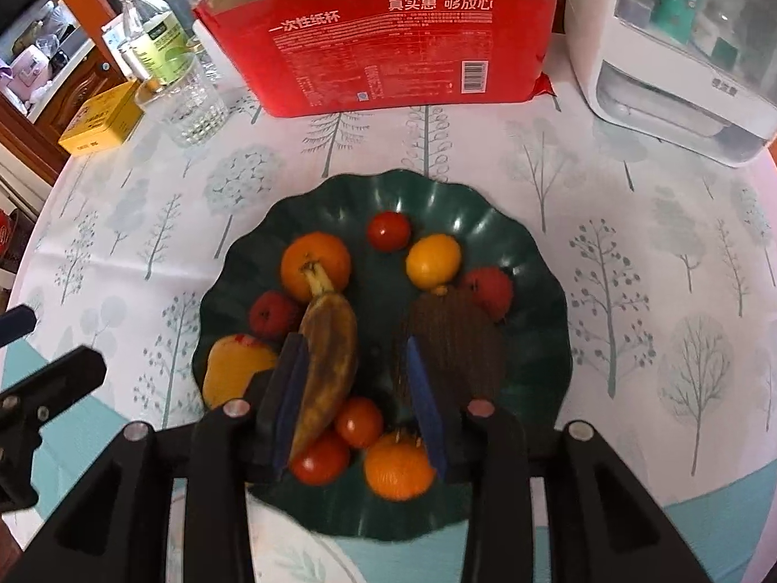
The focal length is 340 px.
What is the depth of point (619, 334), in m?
0.180
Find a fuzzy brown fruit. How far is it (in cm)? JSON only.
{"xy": [463, 344], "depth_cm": 14.8}
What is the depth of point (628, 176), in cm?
22.2
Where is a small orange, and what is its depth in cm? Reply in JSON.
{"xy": [398, 465], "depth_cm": 14.9}
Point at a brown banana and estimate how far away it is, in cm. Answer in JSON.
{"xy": [328, 361], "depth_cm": 16.0}
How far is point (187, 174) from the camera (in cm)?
33.0
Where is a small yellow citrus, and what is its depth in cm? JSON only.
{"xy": [433, 261], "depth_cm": 20.0}
